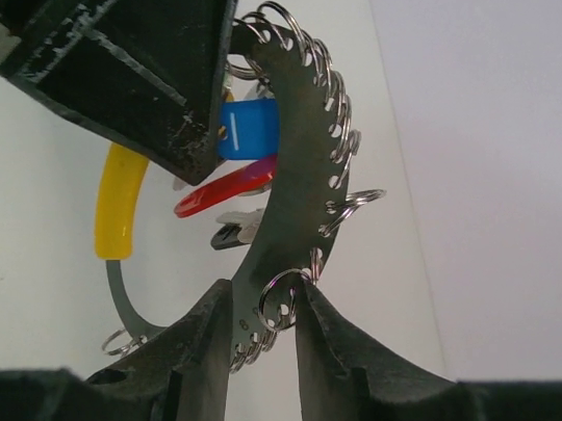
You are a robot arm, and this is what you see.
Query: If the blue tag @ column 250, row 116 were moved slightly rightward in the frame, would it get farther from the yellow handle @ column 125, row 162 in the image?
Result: yes
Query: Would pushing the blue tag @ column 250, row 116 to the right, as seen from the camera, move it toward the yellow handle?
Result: no
